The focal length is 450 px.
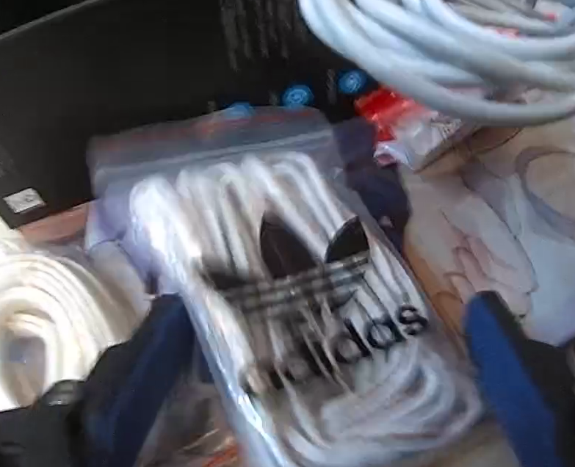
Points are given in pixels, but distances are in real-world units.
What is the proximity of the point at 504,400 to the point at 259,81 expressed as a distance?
120 mm

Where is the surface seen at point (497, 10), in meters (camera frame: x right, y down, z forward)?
(0.037, -0.039, 0.067)

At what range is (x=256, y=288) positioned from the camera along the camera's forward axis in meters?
0.10

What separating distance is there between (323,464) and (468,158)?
0.12 meters

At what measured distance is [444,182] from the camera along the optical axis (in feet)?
0.50

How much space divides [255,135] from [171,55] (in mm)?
36

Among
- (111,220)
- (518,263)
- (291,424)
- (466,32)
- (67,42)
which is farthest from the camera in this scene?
(111,220)

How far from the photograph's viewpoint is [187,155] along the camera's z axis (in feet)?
0.43

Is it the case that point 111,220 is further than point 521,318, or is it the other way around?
point 111,220

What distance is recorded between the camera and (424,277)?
0.13 m

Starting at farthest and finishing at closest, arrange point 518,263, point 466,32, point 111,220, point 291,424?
point 111,220, point 518,263, point 291,424, point 466,32

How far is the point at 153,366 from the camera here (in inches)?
3.49

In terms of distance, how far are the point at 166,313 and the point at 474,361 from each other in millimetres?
74

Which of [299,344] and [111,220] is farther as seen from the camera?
[111,220]

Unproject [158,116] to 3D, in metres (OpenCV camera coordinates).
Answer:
(-0.043, -0.038, 0.142)

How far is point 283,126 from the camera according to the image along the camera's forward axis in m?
0.14

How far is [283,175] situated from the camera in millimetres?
121

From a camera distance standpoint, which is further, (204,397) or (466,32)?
(204,397)

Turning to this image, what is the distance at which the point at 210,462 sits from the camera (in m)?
0.11

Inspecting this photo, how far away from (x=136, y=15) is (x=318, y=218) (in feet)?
0.25

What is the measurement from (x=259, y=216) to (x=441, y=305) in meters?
0.06

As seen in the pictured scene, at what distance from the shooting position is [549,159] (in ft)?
0.50

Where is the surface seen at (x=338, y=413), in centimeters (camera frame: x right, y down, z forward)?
(1.0, 3.8, 8.9)
